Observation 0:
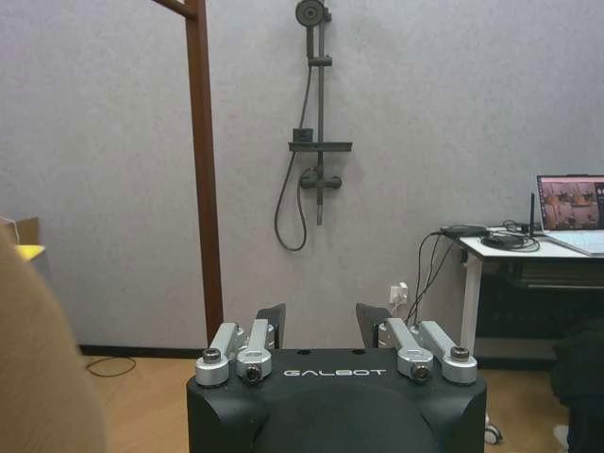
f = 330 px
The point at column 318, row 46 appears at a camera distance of 1.3 meters.
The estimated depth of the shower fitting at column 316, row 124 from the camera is 1.4 meters.
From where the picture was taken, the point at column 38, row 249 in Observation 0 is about 1.2 meters away.
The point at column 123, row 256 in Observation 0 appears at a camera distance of 1.5 meters.
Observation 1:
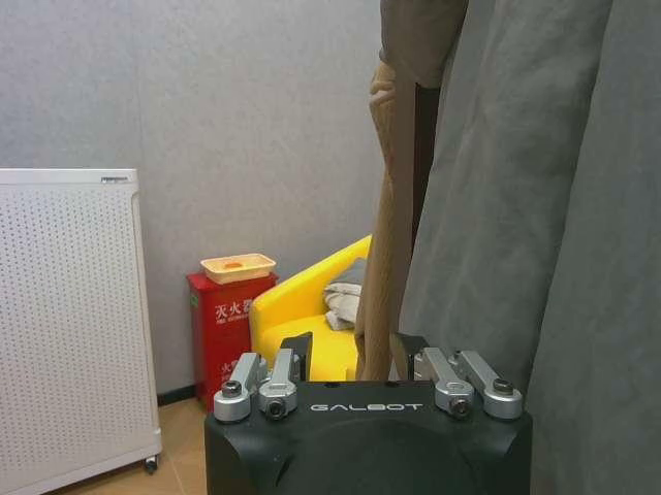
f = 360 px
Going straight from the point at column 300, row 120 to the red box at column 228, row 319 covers 0.9 meters.
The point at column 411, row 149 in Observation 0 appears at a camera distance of 1.4 meters.
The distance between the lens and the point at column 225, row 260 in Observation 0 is 1.5 meters.
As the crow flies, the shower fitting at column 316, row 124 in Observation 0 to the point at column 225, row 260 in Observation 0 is 0.7 meters.
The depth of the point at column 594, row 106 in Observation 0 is 1.3 meters.
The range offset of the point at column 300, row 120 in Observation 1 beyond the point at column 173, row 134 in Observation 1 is 0.2 meters.
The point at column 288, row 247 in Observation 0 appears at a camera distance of 1.5 meters.
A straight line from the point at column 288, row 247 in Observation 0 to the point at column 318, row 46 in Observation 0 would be 0.8 meters long.
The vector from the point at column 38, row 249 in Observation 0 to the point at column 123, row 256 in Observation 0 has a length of 0.4 meters.
